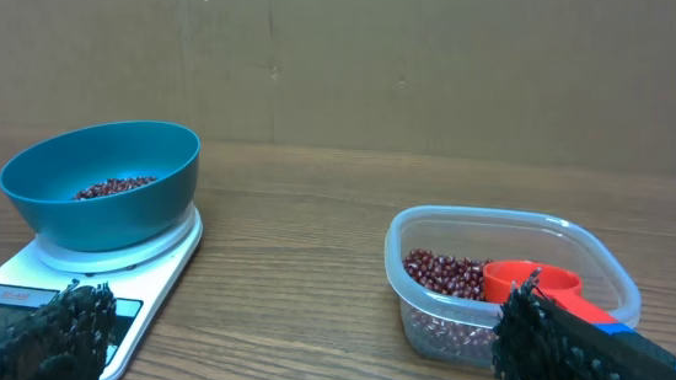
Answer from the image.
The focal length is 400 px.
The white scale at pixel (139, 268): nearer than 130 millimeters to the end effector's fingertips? nope
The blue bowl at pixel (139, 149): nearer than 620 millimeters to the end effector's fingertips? yep
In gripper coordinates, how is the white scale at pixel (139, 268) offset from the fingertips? left 148 millimeters, down 155 millimeters, forward 201 millimeters
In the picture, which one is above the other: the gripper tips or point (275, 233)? point (275, 233)
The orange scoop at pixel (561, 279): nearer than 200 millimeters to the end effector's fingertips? nope
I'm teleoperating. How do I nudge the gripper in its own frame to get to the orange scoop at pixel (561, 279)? right 183 millimeters, down 128 millimeters, forward 157 millimeters
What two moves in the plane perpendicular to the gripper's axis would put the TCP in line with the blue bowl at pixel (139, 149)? left 193 millimeters, down 101 millimeters
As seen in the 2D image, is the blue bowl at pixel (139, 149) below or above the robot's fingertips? above
